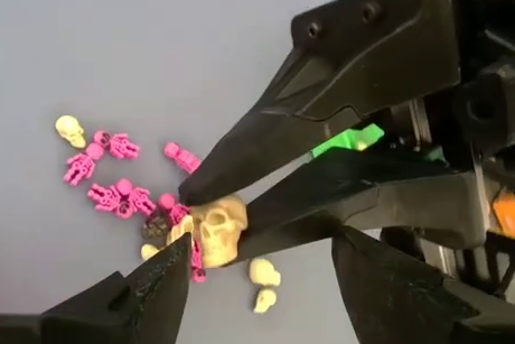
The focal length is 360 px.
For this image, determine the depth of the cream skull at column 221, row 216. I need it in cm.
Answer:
10.4 cm
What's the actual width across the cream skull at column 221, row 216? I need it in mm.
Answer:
15 mm
